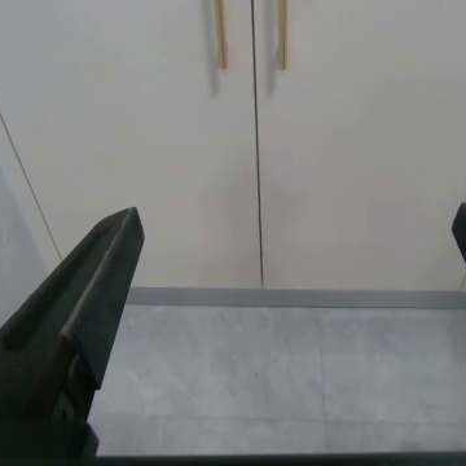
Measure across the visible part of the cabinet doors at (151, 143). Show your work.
True span: about 41.3 cm
Edge pixels: (13, 143), (255, 143)
Apparent span = 255 - 13 = 242 px
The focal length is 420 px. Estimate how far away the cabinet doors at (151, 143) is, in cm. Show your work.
Distance from the camera = focal length * true span / apparent span = 420 * 41.3 / 242 = 71.7 cm
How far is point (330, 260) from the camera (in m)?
0.852
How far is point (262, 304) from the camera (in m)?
1.016
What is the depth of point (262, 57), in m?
0.604
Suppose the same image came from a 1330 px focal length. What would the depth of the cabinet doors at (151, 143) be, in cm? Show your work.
Distance from the camera = focal length * true span / apparent span = 1330 * 41.3 / 242 = 227.0 cm
